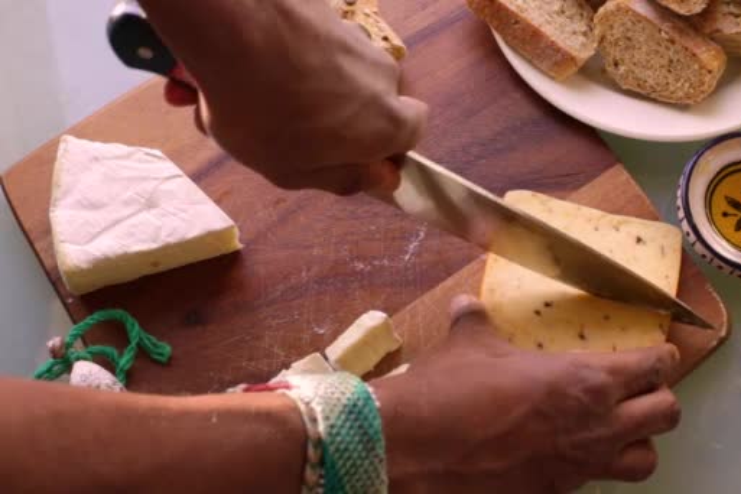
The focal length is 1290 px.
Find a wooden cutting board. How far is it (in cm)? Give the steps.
Location: (601, 197)
Edge pixels: (393, 318), (699, 272)
Apparent size = sqrt((699 - 393)^2 + (318 - 272)^2) = 309 px
Actual size: about 17.2 cm
Depth = focal length * actual size / apparent size = 1290 * 17.2 / 309 = 71.8 cm
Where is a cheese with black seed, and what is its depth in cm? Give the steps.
Location: (571, 306)
Edge pixels: (486, 306), (681, 257)
Apparent size = sqrt((681 - 486)^2 + (306 - 257)^2) = 201 px
Actual size: about 11.0 cm
Depth = focal length * actual size / apparent size = 1290 * 11.0 / 201 = 70.6 cm
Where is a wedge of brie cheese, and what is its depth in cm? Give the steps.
Location: (129, 215)
Edge pixels: (52, 201), (237, 237)
Apparent size = sqrt((237 - 52)^2 + (237 - 201)^2) = 188 px
Actual size: about 10.5 cm
Depth = focal length * actual size / apparent size = 1290 * 10.5 / 188 = 72.0 cm
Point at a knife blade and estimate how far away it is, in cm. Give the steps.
Location: (520, 236)
Edge pixels: (402, 178), (711, 328)
Apparent size = sqrt((711 - 402)^2 + (328 - 178)^2) = 343 px
Actual size: about 18.0 cm
Depth = focal length * actual size / apparent size = 1290 * 18.0 / 343 = 67.7 cm
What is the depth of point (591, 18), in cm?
76.7
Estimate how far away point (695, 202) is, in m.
0.712
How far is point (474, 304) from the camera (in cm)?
69.7
